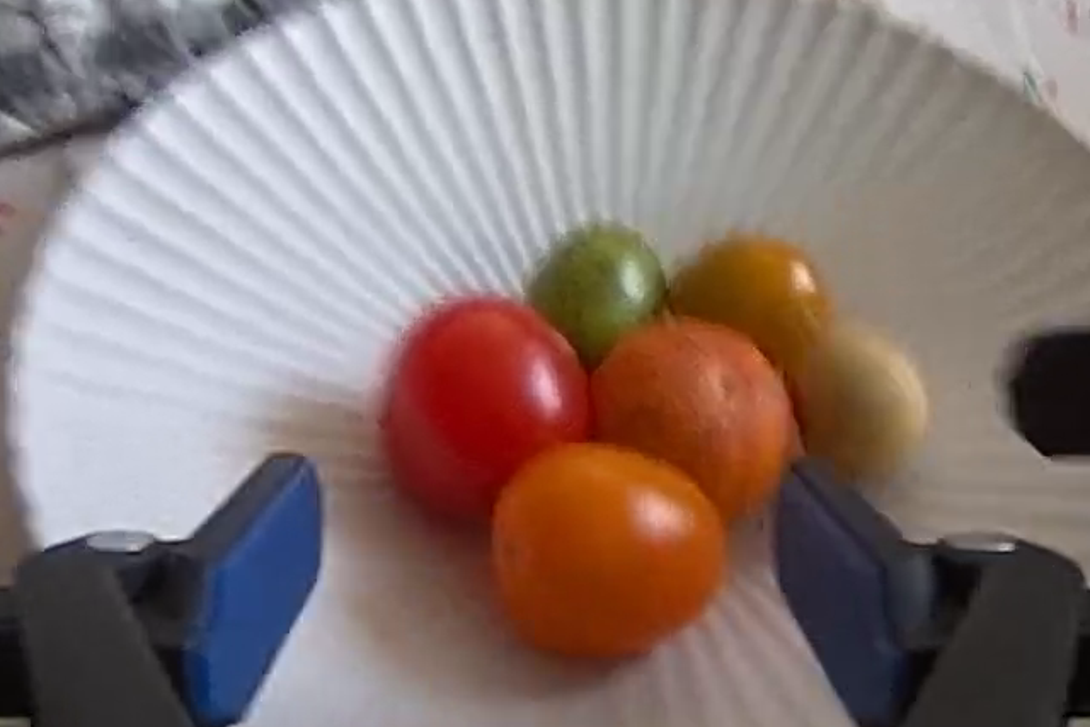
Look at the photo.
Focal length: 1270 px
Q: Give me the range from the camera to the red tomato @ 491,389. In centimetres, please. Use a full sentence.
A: The red tomato @ 491,389 appears at a camera distance of 20.5cm.
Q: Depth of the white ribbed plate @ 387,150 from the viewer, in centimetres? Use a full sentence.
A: Relative to the camera, the white ribbed plate @ 387,150 sits at a depth of 26.5cm.
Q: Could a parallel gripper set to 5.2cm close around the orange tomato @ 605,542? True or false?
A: true
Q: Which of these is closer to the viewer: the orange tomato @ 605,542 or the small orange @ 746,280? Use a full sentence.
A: Of the orange tomato @ 605,542 and the small orange @ 746,280, the camera is closer to the orange tomato.
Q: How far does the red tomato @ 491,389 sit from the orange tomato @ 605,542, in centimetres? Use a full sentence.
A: Going straight from the orange tomato @ 605,542 to the red tomato @ 491,389 covers 3.5cm.
